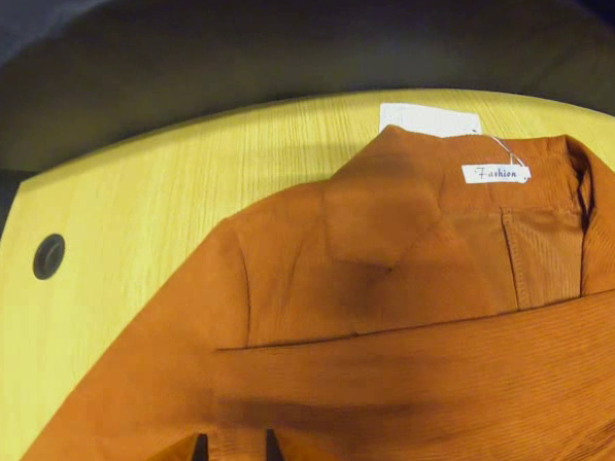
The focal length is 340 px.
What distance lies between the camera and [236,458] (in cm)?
15.1

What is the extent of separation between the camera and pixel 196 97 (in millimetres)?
265

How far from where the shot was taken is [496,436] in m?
0.132

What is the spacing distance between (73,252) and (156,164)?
13.3cm

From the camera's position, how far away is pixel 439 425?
144 mm

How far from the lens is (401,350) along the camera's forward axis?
6.75 inches

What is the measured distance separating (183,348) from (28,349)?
21.7cm

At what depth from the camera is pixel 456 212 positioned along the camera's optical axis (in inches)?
8.17

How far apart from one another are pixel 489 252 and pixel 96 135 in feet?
1.222

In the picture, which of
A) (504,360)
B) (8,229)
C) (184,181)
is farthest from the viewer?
(8,229)

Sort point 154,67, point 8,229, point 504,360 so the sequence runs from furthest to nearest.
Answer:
1. point 8,229
2. point 154,67
3. point 504,360

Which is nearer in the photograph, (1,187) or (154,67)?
(154,67)

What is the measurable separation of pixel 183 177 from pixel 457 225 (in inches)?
8.83

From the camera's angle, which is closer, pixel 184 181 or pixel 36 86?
pixel 36 86

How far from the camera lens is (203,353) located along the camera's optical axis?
19.3 centimetres

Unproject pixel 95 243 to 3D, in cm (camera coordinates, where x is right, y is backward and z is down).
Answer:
(-20.0, -27.0, 0.7)

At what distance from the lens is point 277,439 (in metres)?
0.121

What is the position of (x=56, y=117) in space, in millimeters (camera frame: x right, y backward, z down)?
(-218, -227, -135)

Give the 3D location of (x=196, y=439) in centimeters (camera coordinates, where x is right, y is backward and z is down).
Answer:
(-4.7, -11.5, 10.7)

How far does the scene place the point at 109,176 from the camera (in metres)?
0.305

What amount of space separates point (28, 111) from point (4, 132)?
0.050 metres

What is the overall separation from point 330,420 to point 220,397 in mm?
71
